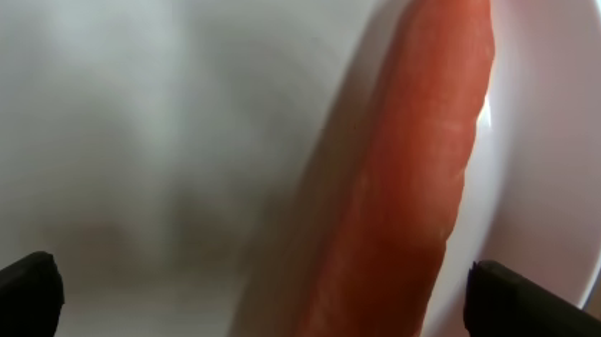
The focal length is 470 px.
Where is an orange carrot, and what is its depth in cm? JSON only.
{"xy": [415, 157], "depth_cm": 9.1}
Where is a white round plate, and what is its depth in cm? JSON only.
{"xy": [65, 69], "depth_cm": 10.0}
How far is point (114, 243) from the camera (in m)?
0.116
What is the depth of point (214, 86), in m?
0.103
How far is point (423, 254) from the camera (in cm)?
9.4
